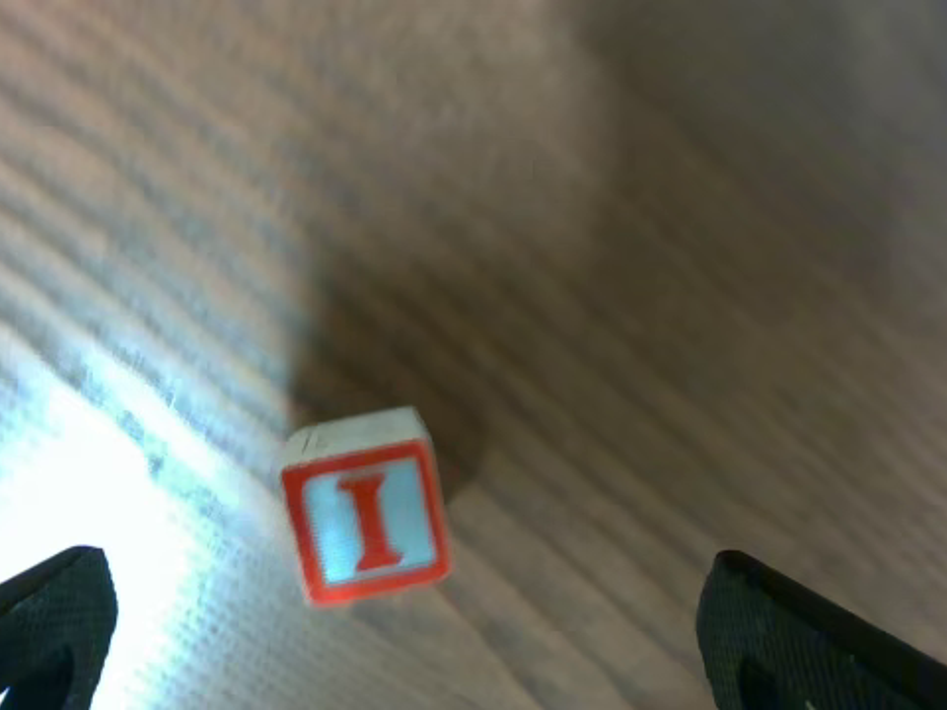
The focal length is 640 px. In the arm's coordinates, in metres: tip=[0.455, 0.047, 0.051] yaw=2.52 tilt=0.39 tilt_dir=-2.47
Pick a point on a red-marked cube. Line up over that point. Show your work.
Red-marked cube: at (360, 462)
Where the gripper would land: (379, 515)
Error right in the image ~ -0.004 m
Error up in the image ~ 0.011 m
Image right, in the arm's axes = (cos(yaw), sin(yaw)) = (cos(2.52), sin(2.52)) = (-0.813, 0.582)
Image up, in the arm's axes = (-sin(yaw), cos(yaw)) = (-0.582, -0.813)
Move = error right * image right + error up * image up = -0.004 * (-0.813, 0.582) + 0.011 * (-0.582, -0.813) = (-0.003, -0.011) m
Target = tip + move = (0.455, 0.047) + (-0.003, -0.011) = (0.452, 0.036) m
Length of the move = sqrt((-0.003)**2 + (-0.011)**2) = 0.011 m
Already lined up (within 0.02 m)? 0.011 < 0.02, so yes
